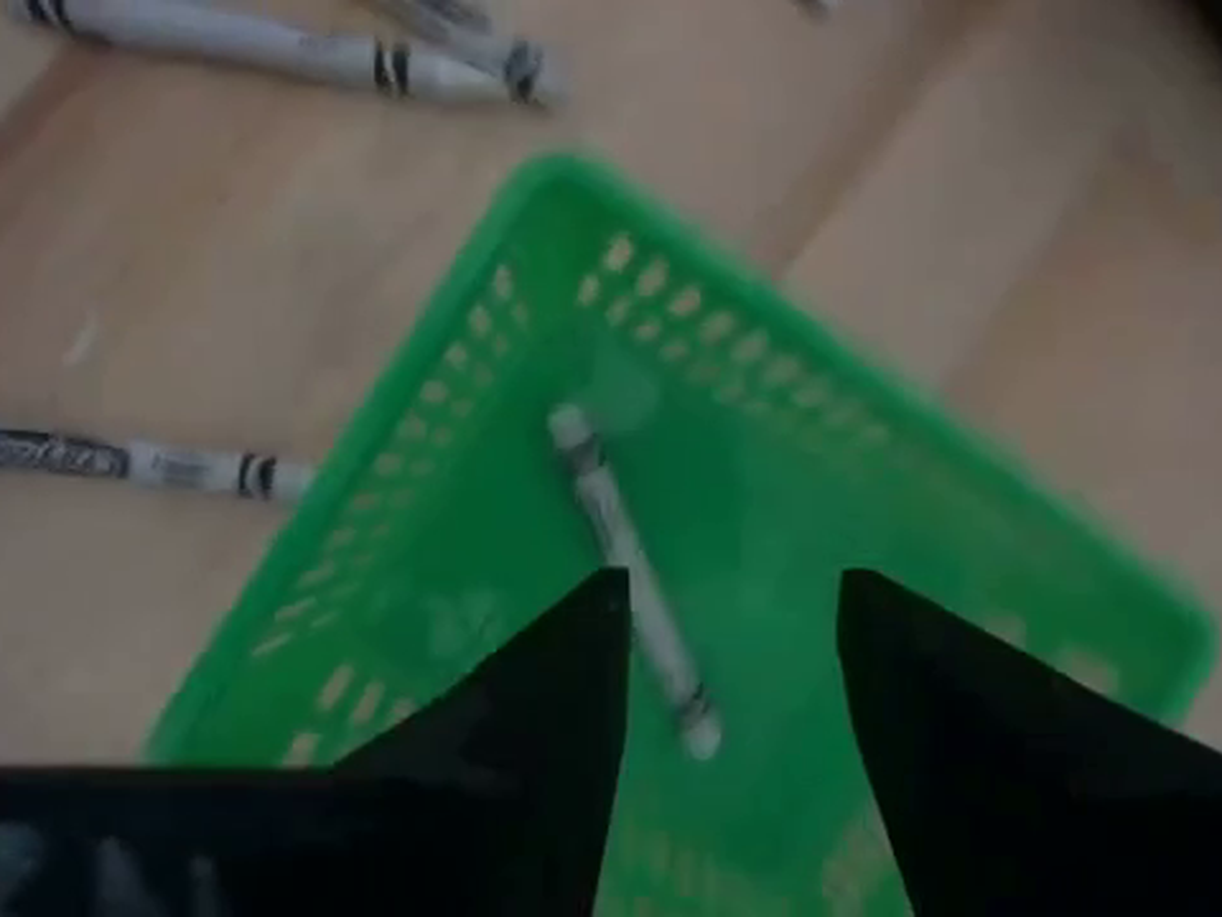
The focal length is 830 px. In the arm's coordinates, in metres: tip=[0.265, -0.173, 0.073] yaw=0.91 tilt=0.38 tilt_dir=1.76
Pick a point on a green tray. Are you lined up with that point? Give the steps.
Green tray: pixel (798, 472)
Going straight down, the gripper lands at: (629, 534)
Gap right in the picture ~ 0.040 m
Gap up in the picture ~ 0.012 m
Picture right, in the arm's axes = (cos(yaw), sin(yaw)) = (cos(0.91), sin(0.91)) = (0.614, 0.790)
Picture up, in the arm's axes = (-sin(yaw), cos(yaw)) = (-0.790, 0.614)
Move = gap right * picture right + gap up * picture up = 0.040 * (0.614, 0.790) + 0.012 * (-0.790, 0.614) = (0.015, 0.039) m
New position = tip + move = (0.265, -0.173) + (0.015, 0.039) = (0.280, -0.134) m
Length of the move = sqrt(0.015**2 + 0.039**2) = 0.042 m
Lined up (within 0.02 m)? 0.042 >= 0.02, so no
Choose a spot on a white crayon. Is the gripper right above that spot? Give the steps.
White crayon: pixel (576, 441)
Going straight down, the gripper lands at: (629, 534)
Gap right in the picture ~ -0.012 m
Gap up in the picture ~ 0.020 m
Picture right, in the arm's axes = (cos(yaw), sin(yaw)) = (cos(0.91), sin(0.91)) = (0.614, 0.790)
Picture up, in the arm's axes = (-sin(yaw), cos(yaw)) = (-0.790, 0.614)
Move = gap right * picture right + gap up * picture up = -0.012 * (0.614, 0.790) + 0.020 * (-0.790, 0.614) = (-0.023, 0.003) m
New position = tip + move = (0.265, -0.173) + (-0.023, 0.003) = (0.242, -0.170) m
Length of the move = sqrt((-0.023)**2 + 0.003**2) = 0.023 m
Lined up (within 0.02 m)? 0.023 >= 0.02, so no
